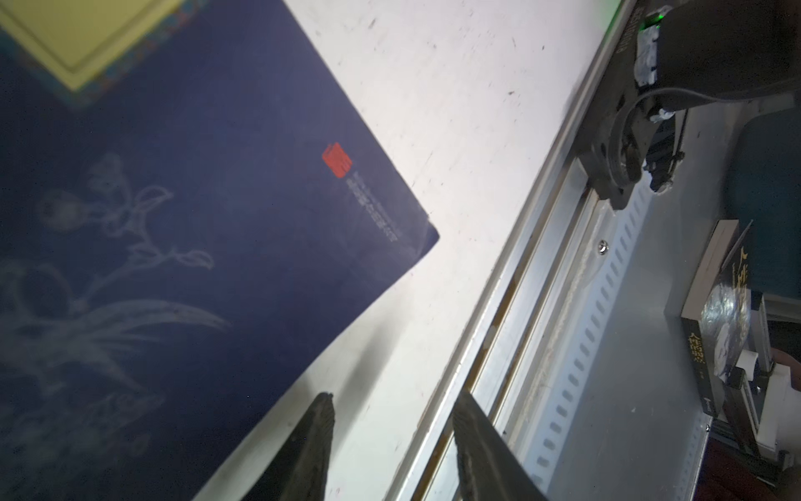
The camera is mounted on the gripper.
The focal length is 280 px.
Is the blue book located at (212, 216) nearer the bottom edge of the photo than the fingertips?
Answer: No.
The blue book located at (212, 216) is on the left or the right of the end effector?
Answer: I'm going with left.
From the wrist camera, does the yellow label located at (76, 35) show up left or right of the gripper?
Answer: Left, that's it.
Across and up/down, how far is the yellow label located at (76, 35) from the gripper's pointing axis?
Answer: Move 7.8 cm left and 10.0 cm up.
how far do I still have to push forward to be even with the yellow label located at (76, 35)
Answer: Around 2.1 cm forward.
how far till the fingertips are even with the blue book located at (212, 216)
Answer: That'd be 1.8 cm.
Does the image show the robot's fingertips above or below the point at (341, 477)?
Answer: In the image, the robot's fingertips are above the point at (341, 477).
